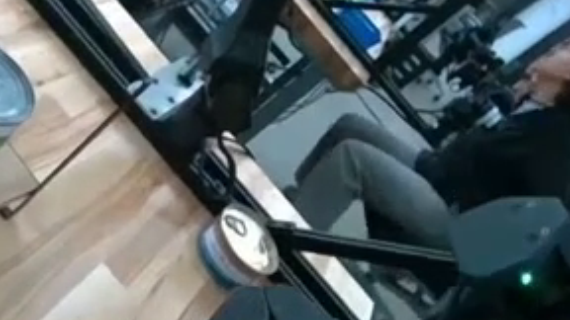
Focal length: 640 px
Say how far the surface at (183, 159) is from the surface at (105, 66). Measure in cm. That's roughly 13.8 centimetres.
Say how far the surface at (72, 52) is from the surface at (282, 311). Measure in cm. That's roughly 68.8 centimetres.
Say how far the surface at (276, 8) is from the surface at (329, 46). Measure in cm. That's roughly 105.9 centimetres.
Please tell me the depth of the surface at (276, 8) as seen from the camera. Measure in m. I'd say 0.649 metres.
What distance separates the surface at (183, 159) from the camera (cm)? That's 73.7 centimetres.
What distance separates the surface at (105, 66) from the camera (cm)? 72.6 centimetres.
